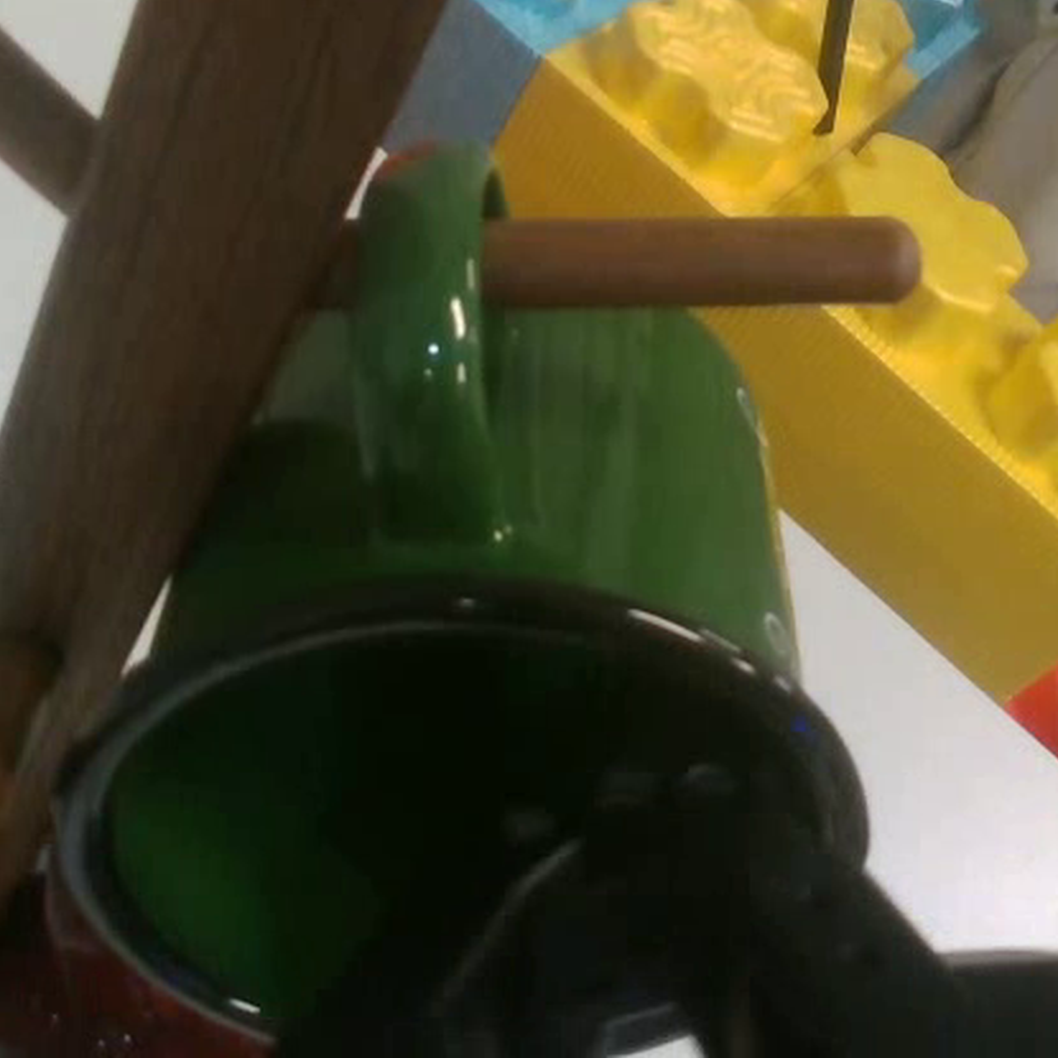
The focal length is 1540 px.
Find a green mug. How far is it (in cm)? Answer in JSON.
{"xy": [478, 585], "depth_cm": 15.3}
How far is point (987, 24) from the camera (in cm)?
113.7
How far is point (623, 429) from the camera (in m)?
0.177
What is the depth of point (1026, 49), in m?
0.932
